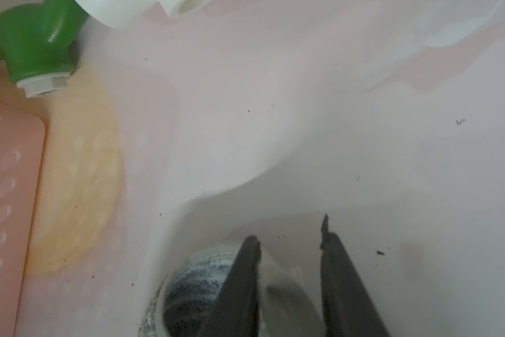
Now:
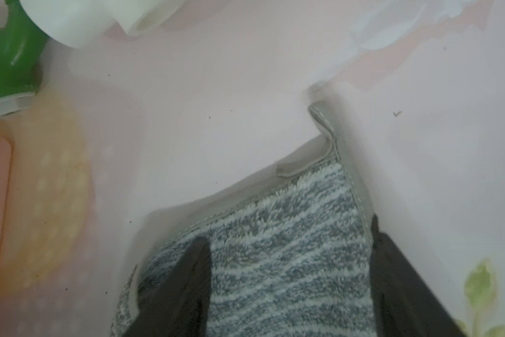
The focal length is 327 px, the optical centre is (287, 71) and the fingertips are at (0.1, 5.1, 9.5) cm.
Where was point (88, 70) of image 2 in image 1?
[125, 51]
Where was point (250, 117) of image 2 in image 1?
[293, 113]
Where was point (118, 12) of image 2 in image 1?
out of view
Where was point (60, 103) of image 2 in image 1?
[96, 84]
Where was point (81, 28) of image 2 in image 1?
[121, 7]
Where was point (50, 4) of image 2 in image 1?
out of view
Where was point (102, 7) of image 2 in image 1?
out of view
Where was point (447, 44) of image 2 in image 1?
out of view
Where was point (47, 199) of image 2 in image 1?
[78, 183]
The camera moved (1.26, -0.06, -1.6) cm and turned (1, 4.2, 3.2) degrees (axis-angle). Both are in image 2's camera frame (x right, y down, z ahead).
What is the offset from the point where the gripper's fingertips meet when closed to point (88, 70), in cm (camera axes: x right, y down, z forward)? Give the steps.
In image 1: (125, 51)
Lens distortion: small
With the camera's turn undone = (125, 51) rotated by (-1, -4.2, -3.2) degrees = (93, 66)
Disparity in x = 93 - 88 = 5 px, too small to triangulate
Depth by eye: about 18.8 cm
Right of the camera = (x - centre x) * depth / focal length = (88 - 287) * 18.8 / 327 = -11.4 cm
Down from the camera = (y - centre y) * depth / focal length = (70 - 71) * 18.8 / 327 = -0.1 cm
Offset = (right, down, depth) - fingertips = (-11.4, -0.1, 18.8) - (0.1, 5.1, 9.5) = (-11.5, -5.2, 9.3) cm
Between the fingers? no
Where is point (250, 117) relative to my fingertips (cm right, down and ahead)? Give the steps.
In image 1: (293, 113)
Lens distortion: small
With the camera's turn undone = (293, 113) rotated by (-1, -4.2, -3.2) degrees = (272, 119)
Disparity in x = 272 - 250 = 22 px
Pixels from centre = 272 - 287 = -15 px
Depth = (focal length * move right - pixels from centre * move ahead) / disparity = (327 * 1.26 - (-15) * (-1.6)) / 22 = (412.02 - 24) / 22 = 388.02 / 22 = 17.6 cm
Right of the camera: about -2.0 cm
Down from the camera: about 2.3 cm
Offset = (right, down, depth) - fingertips = (-2.0, 2.3, 17.6) - (0.1, 5.1, 9.5) = (-2.1, -2.8, 8.1) cm
Between the fingers? no
